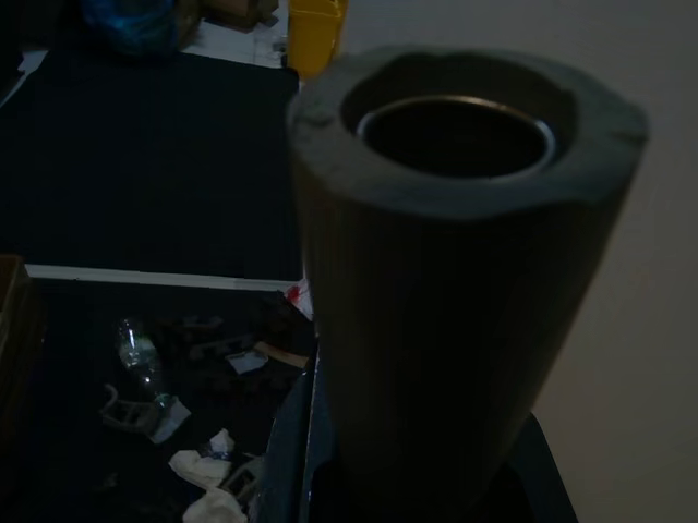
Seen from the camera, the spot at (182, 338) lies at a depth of 894 millimetres.
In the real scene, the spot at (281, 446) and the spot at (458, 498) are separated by 28 millimetres, point to point.
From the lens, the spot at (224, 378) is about 863 millimetres away.
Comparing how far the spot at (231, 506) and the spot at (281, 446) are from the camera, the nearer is the spot at (281, 446).
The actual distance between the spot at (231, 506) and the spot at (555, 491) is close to 762 millimetres.
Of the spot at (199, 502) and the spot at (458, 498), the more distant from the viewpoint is the spot at (199, 502).
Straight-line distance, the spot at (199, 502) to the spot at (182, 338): 310 millimetres.
